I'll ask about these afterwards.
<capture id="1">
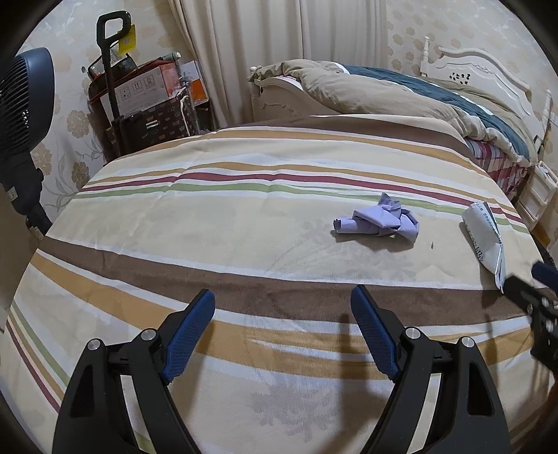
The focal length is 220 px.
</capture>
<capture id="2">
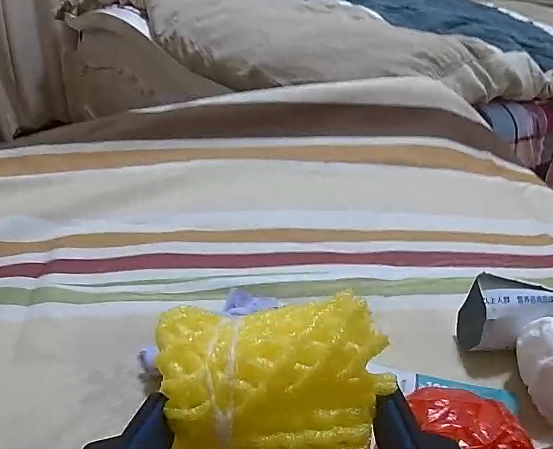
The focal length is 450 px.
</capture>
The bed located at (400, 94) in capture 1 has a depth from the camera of 36.3 cm.
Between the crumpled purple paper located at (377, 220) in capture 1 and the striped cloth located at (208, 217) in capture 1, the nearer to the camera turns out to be the crumpled purple paper.
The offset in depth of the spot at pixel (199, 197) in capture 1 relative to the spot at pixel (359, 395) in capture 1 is 12.2 cm.
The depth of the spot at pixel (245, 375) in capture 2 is 10.2 cm.
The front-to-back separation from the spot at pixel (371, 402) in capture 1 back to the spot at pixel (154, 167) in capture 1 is 19.1 cm.
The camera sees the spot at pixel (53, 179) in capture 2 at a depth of 27.4 cm.
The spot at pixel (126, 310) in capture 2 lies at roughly 19.1 cm from the camera.
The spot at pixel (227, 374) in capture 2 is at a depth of 10.2 cm.
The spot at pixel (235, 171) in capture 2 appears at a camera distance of 28.9 cm.
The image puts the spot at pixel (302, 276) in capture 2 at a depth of 21.6 cm.
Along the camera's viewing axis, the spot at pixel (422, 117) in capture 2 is 33.8 cm out.
